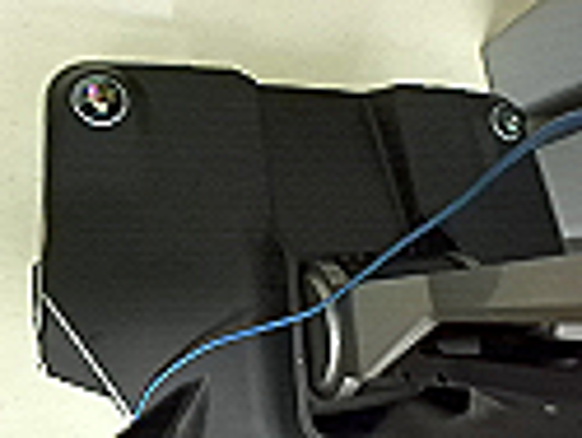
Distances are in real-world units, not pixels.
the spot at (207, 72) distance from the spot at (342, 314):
12 in
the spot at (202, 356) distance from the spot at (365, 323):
6 in
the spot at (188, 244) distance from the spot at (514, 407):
12 in
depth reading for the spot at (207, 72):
19 in
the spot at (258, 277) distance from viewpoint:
17 in
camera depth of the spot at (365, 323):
13 in
